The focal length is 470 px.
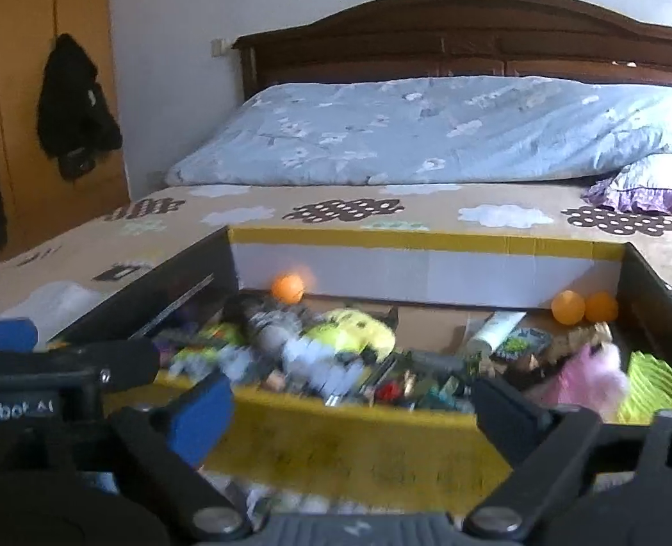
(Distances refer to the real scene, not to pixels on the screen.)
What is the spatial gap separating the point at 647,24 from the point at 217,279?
6.115 ft

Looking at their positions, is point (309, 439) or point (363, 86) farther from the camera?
point (363, 86)

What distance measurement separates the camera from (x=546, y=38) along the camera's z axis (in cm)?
159.0

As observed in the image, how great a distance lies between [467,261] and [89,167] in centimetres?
239.7

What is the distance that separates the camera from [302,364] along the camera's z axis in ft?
1.10

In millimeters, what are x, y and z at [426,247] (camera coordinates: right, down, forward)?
(106, -30, 551)

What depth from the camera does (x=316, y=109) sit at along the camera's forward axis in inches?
64.08

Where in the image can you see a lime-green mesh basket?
[662, 382]

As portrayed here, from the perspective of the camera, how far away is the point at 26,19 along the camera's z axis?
1.77 meters

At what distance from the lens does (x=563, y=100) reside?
1190 millimetres

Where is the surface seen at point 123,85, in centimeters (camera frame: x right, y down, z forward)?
(-124.7, -107.9, 243.1)

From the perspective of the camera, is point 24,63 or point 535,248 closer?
point 535,248

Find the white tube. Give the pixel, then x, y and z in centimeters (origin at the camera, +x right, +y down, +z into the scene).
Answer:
(495, 326), at (16.1, 5.5, 46.4)

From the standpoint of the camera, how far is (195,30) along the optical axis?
7.054 feet

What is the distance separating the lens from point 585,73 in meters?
1.56

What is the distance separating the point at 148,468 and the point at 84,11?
2.87m

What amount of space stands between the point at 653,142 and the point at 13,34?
2.63m

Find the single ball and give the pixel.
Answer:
(288, 288)

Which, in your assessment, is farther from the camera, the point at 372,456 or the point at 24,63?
the point at 24,63

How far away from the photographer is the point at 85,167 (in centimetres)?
228.1
